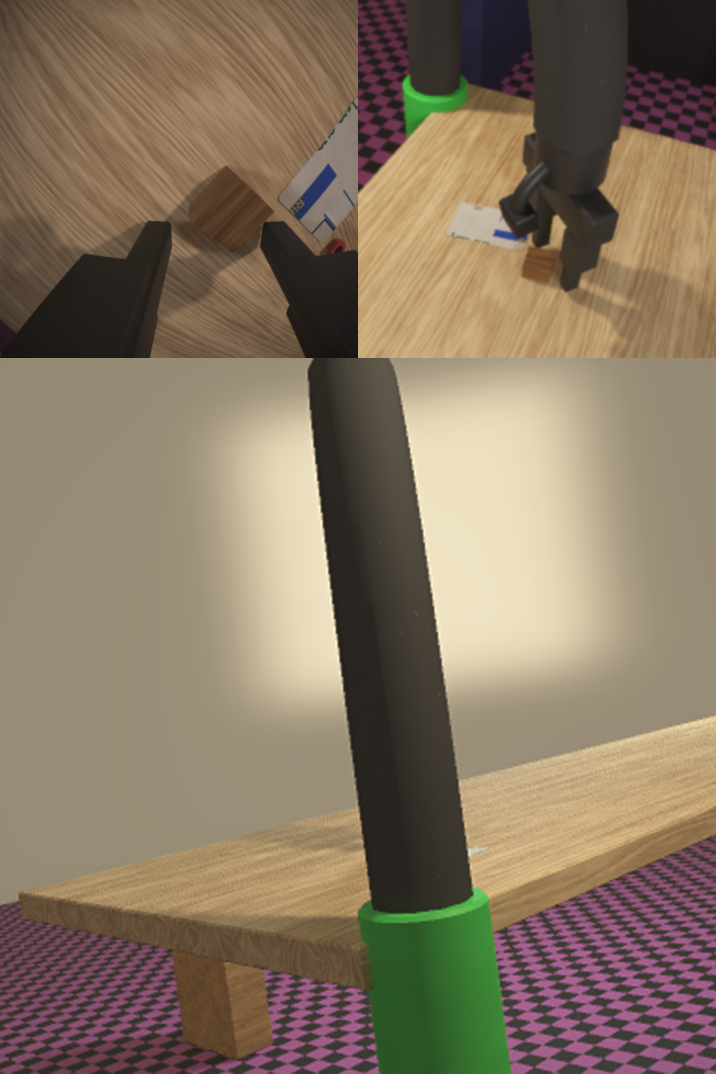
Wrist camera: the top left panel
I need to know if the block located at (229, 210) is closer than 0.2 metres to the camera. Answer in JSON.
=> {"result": true}
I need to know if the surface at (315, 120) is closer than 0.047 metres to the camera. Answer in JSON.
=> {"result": false}
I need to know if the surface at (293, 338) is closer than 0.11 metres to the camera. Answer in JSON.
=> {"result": false}
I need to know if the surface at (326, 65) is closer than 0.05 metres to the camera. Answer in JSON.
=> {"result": false}
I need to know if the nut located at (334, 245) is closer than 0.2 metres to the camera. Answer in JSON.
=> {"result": true}
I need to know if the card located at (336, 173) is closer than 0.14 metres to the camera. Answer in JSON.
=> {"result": true}
